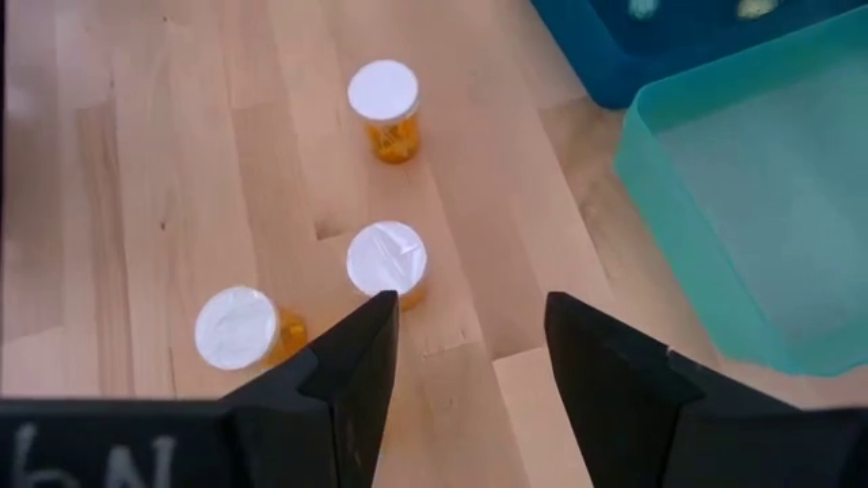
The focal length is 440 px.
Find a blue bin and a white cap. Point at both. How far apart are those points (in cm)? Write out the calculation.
Blue bin: at (682, 26), depth: about 36.6 cm
White cap: at (236, 323), depth: about 23.7 cm
Gap across the image: about 38.6 cm
Depth gap = 36.6 - 23.7 = 12.9 cm
Distance = sqrt(gap across the image^2 + depth gap^2) = sqrt(38.6^2 + 12.9^2) = 40.7 cm
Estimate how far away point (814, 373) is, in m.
0.257
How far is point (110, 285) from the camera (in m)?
0.318
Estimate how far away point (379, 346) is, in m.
0.087
